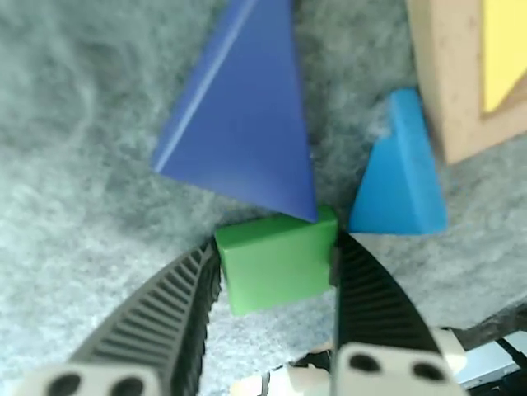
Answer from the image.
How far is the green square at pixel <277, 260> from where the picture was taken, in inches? It's about 4.3 in away.
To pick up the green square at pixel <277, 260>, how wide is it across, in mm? 34 mm, roughly.
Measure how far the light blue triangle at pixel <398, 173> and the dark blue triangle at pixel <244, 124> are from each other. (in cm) About 4.1 cm apart.
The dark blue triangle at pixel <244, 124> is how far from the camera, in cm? It's about 7.7 cm away.
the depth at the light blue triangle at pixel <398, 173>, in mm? I'd say 92 mm.
